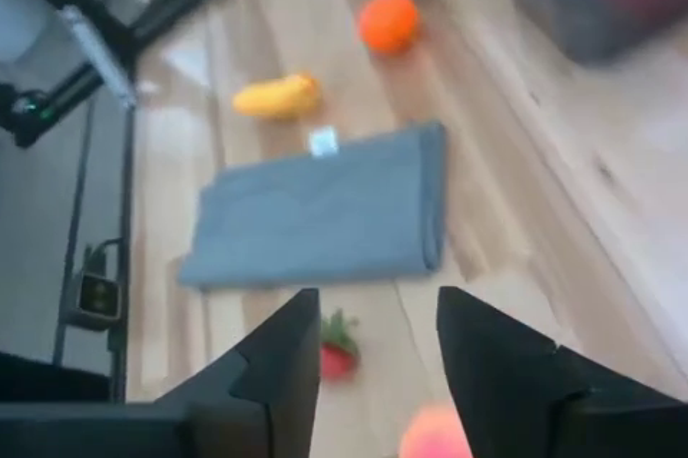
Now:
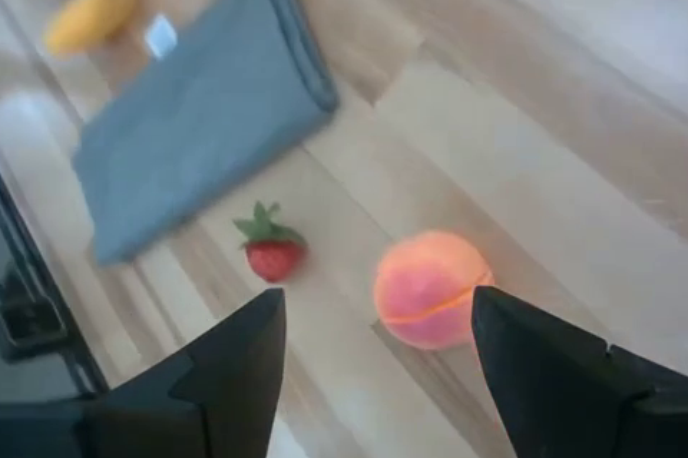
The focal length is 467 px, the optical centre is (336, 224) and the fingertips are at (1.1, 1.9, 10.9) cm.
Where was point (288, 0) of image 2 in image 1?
[438, 171]
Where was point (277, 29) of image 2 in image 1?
[418, 188]
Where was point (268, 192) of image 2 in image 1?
[351, 304]
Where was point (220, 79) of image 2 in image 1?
[355, 198]
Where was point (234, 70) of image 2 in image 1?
[370, 198]
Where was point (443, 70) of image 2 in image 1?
[536, 288]
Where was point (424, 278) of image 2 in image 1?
[450, 447]
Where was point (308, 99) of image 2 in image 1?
[419, 253]
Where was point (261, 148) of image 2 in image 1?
[363, 268]
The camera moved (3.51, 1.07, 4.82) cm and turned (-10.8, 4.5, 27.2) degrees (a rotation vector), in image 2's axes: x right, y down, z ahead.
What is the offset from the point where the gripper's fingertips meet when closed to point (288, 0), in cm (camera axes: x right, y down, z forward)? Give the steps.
In image 1: (438, 171)
Lens distortion: small
Corrected for the turn = (438, 171) rotated by (10.8, -4.5, -27.2) degrees = (348, 49)
Parallax in x = 348 - 288 = 60 px
Pixels from centre = 348 - 336 = 12 px
Depth = (focal length × move right - pixels from centre × move ahead) / parallax = (467 × 3.51 - 12 × 4.82) / 60 = (1639.17 - 57.84) / 60 = 1581.33 / 60 = 26.4 cm
Right of the camera = (x - centre x) × depth / focal length = (288 - 336) × 26.4 / 467 = -2.7 cm
Down from the camera = (y - centre y) × depth / focal length = (0 - 224) × 26.4 / 467 = -12.7 cm
Offset = (right, down, depth) - fingertips = (-2.7, -12.7, 26.4) - (1.1, 1.9, 10.9) = (-3.8, -14.6, 15.5) cm
Between the fingers? no
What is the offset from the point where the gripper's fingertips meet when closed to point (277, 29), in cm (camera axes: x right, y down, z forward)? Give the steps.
In image 1: (418, 188)
Lens distortion: small
Corrected for the turn = (418, 188) rotated by (10.8, -4.5, -27.2) degrees = (337, 75)
Parallax in x = 337 - 277 = 60 px
Pixels from centre = 337 - 336 = 1 px
Depth = (focal length × move right - pixels from centre × move ahead) / parallax = (467 × 3.51 - 1 × 4.82) / 60 = (1639.17 - 4.82) / 60 = 1634.35 / 60 = 27.2 cm
Right of the camera = (x - centre x) × depth / focal length = (277 - 336) × 27.2 / 467 = -3.4 cm
Down from the camera = (y - centre y) × depth / focal length = (29 - 224) × 27.2 / 467 = -11.4 cm
Offset = (right, down, depth) - fingertips = (-3.4, -11.4, 27.2) - (1.1, 1.9, 10.9) = (-4.5, -13.3, 16.3) cm
Between the fingers? no
